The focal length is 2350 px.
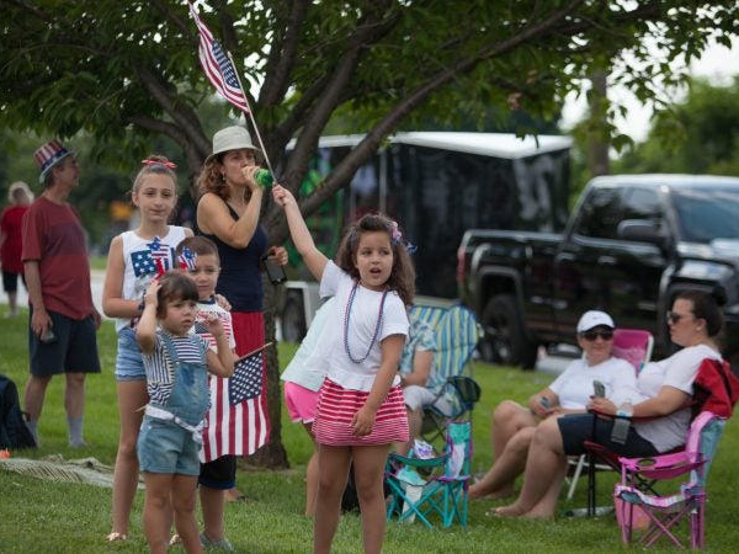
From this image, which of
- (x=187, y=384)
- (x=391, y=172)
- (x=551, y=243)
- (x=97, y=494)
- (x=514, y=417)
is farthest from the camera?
(x=391, y=172)

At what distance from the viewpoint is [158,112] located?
15321mm

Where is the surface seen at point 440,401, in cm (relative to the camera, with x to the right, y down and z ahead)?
(43, 75, 1418)

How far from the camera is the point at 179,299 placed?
890 centimetres

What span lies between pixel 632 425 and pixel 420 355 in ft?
5.45

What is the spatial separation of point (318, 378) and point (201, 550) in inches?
114

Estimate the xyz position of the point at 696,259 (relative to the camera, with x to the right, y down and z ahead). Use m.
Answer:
(2.92, -0.16, 20.97)

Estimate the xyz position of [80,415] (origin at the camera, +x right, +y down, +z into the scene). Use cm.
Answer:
(-189, 91, 1539)

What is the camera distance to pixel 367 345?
366 inches

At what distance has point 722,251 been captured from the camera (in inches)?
820

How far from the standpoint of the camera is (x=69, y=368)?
15.0 m

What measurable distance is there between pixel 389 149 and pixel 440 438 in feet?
49.7

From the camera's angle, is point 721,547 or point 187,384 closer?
point 187,384

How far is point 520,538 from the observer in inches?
477

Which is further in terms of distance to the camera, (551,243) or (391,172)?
(391,172)

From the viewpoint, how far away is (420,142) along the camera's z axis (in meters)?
32.6

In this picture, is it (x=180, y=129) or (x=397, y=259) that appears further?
(x=180, y=129)

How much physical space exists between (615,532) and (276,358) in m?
3.30

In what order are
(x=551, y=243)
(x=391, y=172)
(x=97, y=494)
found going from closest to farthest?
(x=97, y=494), (x=551, y=243), (x=391, y=172)

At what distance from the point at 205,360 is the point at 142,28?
489 centimetres

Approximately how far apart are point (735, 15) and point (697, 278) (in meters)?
6.69

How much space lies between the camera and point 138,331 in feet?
29.1

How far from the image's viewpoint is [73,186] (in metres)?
14.7
